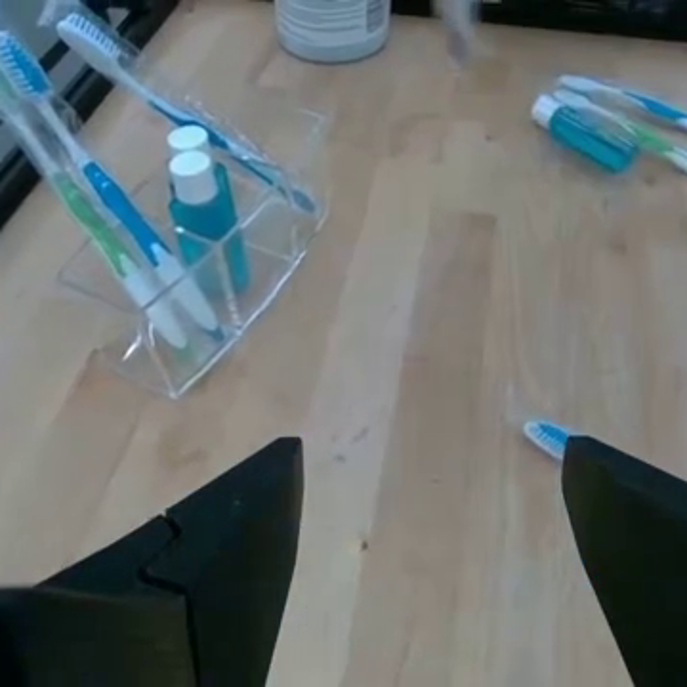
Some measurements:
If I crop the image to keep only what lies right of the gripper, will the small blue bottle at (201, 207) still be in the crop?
no
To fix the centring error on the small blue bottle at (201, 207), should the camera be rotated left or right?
left
